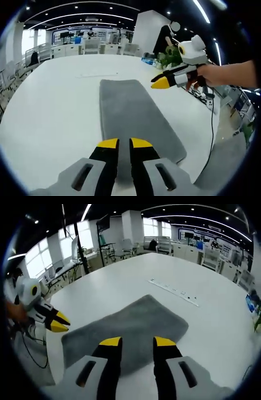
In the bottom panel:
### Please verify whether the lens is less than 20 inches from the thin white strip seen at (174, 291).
yes

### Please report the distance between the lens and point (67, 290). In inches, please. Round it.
19 inches

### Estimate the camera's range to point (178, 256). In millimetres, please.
2107 millimetres

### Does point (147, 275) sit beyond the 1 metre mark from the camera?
no

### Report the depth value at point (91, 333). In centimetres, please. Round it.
23 centimetres

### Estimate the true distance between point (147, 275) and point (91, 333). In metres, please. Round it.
0.40 metres

